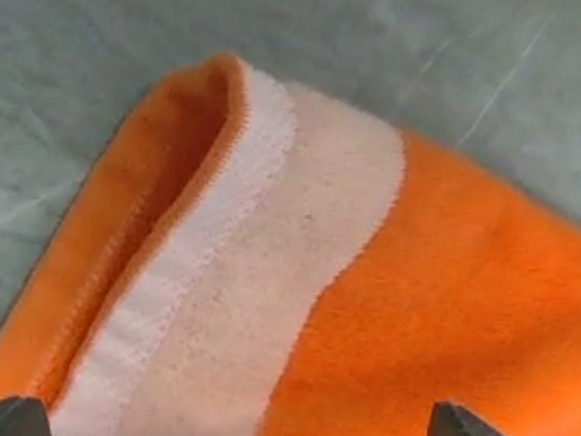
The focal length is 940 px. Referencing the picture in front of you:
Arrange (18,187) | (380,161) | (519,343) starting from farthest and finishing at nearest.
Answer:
1. (519,343)
2. (380,161)
3. (18,187)

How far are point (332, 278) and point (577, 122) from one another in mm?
95

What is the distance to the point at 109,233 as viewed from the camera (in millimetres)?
227

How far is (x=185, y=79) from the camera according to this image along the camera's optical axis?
226 mm

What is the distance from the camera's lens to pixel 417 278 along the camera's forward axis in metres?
0.255

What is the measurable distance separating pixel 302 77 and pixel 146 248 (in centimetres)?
6.2

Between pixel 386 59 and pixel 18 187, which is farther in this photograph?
pixel 386 59

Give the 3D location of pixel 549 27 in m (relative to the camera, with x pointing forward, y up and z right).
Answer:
(0.274, 0.054, 0.074)

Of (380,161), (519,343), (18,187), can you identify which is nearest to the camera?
(18,187)

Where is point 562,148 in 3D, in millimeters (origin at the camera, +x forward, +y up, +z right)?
(283, 20, 81)

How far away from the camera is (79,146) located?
225 millimetres

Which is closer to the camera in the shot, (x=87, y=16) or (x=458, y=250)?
(x=87, y=16)

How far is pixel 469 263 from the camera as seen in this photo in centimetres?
26.0

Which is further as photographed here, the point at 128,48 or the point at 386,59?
the point at 386,59

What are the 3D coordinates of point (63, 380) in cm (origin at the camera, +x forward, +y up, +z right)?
(22.7, -4.0, -5.6)

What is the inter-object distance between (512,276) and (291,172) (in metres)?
0.077

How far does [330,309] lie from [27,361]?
3.09 inches

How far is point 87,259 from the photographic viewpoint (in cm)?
22.6

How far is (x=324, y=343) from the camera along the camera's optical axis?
247mm

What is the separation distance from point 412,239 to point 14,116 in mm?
106

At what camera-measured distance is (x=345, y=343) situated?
250 millimetres

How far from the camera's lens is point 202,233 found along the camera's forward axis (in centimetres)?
22.2

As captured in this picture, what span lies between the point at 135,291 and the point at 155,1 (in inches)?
2.72
